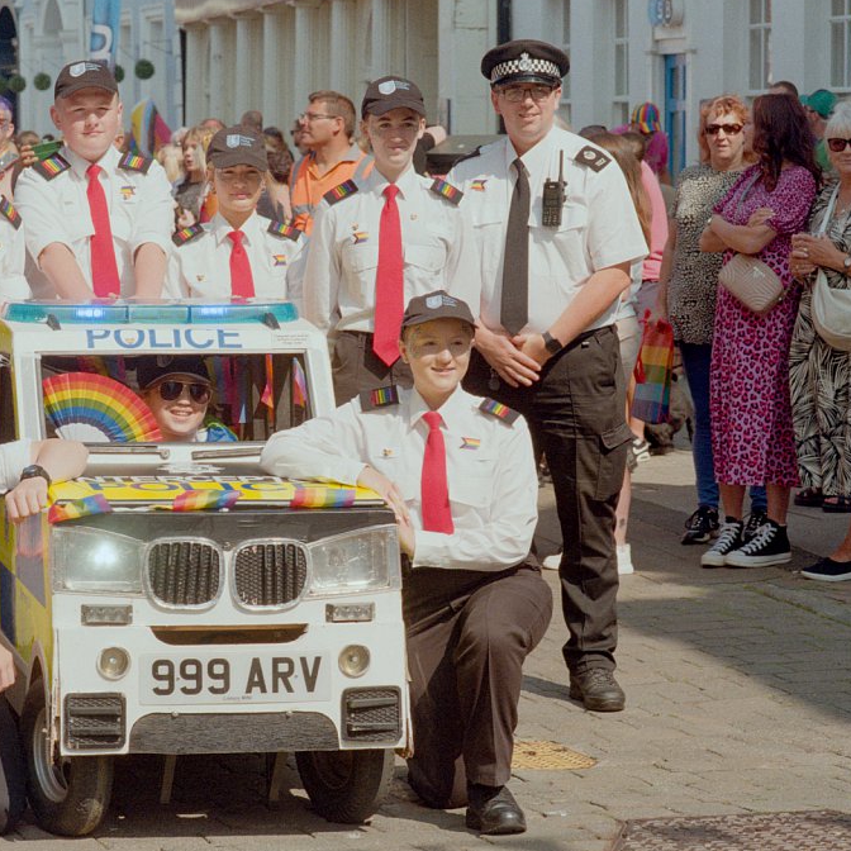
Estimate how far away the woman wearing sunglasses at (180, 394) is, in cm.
745.7
